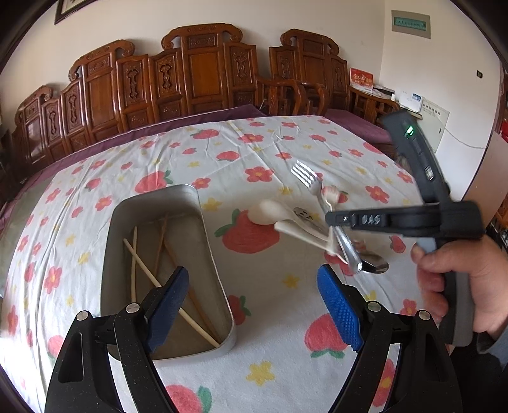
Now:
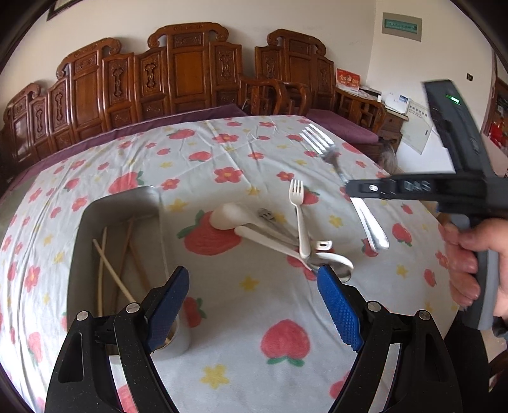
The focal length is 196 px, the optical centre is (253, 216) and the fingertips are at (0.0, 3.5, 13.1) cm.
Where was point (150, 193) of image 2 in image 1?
[185, 191]
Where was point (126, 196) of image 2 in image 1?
[157, 195]
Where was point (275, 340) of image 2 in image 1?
[317, 334]
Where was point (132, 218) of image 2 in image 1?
[165, 217]
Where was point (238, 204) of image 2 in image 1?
[276, 200]
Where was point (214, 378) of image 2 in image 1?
[259, 375]
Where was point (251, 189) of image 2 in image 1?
[284, 189]
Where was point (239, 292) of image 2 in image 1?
[282, 290]
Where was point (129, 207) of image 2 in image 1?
[160, 206]
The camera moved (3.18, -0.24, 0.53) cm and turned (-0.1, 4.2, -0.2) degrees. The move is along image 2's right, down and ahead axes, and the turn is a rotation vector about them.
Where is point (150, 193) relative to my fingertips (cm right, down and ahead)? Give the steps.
In image 1: (185, 191)
Lens distortion: too large to triangulate
Depth by eye: about 24.0 cm
Right of the camera: about -14.2 cm
Down from the camera: about -3.1 cm
From the fingertips = (right, down, depth) - fingertips = (-14.2, -3.1, 24.0) - (0.0, 3.5, 13.1) = (-14.2, -6.6, 10.9) cm
Between the fingers? no
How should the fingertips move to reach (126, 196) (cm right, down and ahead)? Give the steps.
In image 1: (157, 195)
Lens distortion: too large to triangulate
Depth by eye: about 23.2 cm
Right of the camera: about -17.9 cm
Down from the camera: about -2.7 cm
From the fingertips = (right, down, depth) - fingertips = (-17.9, -2.7, 23.2) - (0.0, 3.5, 13.1) = (-17.9, -6.2, 10.1) cm
Between the fingers? no
